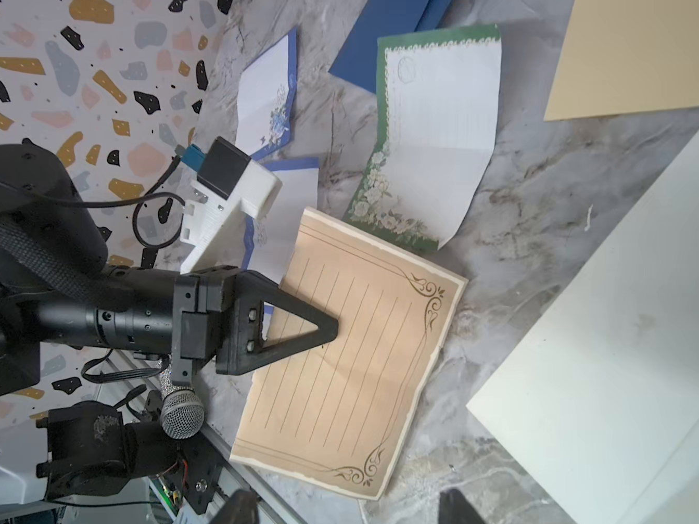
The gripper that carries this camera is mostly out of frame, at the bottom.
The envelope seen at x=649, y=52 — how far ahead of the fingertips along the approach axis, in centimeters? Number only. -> 22.0
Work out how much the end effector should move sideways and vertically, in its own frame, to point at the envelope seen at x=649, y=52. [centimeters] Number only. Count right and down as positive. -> [+19.9, -12.6]
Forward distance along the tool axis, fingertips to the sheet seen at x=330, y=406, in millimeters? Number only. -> 148
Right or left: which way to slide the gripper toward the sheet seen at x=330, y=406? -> left
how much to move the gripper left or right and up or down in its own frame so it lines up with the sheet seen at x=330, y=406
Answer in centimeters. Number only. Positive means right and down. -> [-1.6, +9.7]
